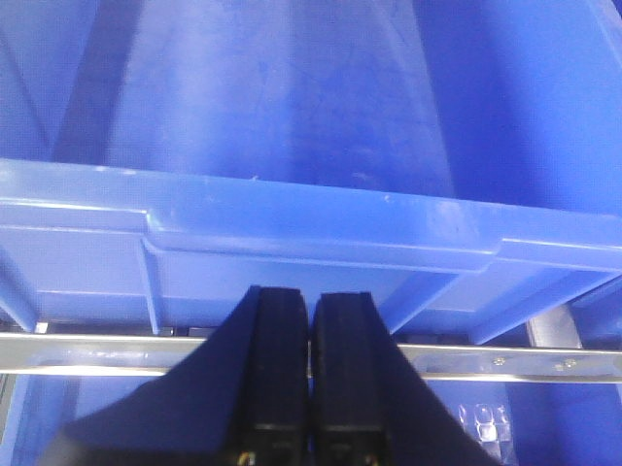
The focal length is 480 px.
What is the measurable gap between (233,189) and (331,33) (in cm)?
36.5

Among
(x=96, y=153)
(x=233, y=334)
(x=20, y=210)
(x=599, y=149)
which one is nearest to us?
(x=233, y=334)

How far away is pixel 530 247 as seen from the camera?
180mm

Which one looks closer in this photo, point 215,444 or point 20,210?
point 215,444

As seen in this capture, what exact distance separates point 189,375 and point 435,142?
0.388 m

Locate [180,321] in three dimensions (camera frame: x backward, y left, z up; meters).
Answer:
(-0.285, 0.071, -0.065)

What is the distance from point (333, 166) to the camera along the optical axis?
393 millimetres

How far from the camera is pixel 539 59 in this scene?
31.8 centimetres

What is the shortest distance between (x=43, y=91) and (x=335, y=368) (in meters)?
0.318

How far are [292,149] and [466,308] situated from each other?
18.4 centimetres

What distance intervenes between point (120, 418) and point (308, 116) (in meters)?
0.370

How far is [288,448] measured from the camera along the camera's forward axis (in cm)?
7.4

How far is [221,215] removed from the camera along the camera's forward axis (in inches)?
6.16

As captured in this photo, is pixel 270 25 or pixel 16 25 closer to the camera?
pixel 16 25

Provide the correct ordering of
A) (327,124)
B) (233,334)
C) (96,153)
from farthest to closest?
(327,124) > (96,153) > (233,334)

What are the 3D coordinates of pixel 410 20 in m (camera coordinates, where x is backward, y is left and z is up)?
(-0.516, -0.117, 0.205)

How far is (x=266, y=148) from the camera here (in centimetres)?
38.9

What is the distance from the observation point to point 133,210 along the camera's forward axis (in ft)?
0.496

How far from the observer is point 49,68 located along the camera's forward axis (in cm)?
33.3

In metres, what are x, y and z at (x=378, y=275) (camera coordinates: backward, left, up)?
(-0.223, -0.036, -0.029)

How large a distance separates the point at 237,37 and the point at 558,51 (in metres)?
0.270

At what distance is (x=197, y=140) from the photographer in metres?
0.377
